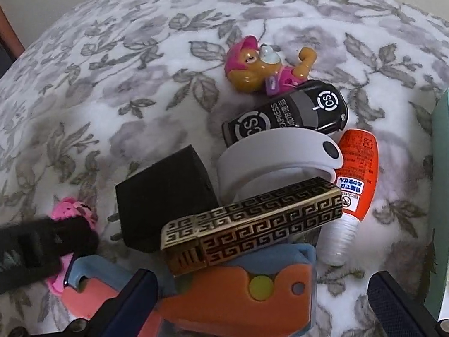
| width of the gold-patterned case seen at (209,238) in scene (cm) | 2.2 |
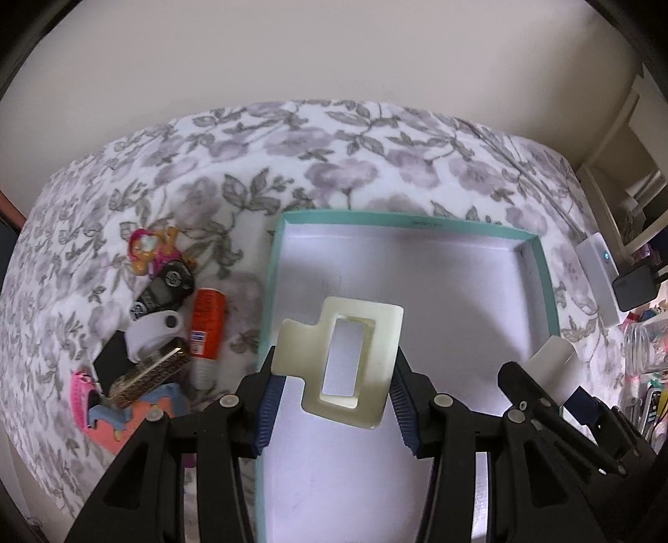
| width of the cream plastic clip seen at (302,346) in scene (cm) | 4.7 |
